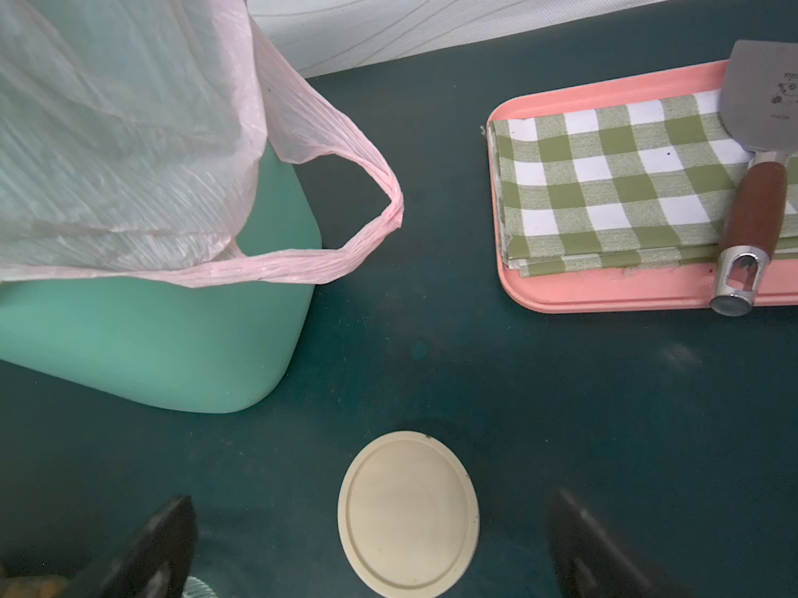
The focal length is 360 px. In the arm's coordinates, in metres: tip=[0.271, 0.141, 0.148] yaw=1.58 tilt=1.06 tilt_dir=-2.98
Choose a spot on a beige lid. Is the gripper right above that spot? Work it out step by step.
Beige lid: pixel (407, 518)
Going straight down, the gripper lands at: (427, 537)
Offset right in the image ~ -0.010 m
Offset up in the image ~ 0.009 m
Image right, in the arm's axes = (cos(yaw), sin(yaw)) = (cos(1.58), sin(1.58)) = (-0.009, 1.000)
Image up, in the arm's axes = (-sin(yaw), cos(yaw)) = (-1.000, -0.009)
Move = offset right * image right + offset up * image up = -0.010 * (-0.009, 1.000) + 0.009 * (-1.000, -0.009) = (-0.009, -0.010) m
New position = tip + move = (0.271, 0.141) + (-0.009, -0.010) = (0.262, 0.131) m
Distance to move = sqrt((-0.009)**2 + (-0.010)**2) = 0.013 m
Lined up (within 0.02 m)? 0.013 < 0.02, so yes
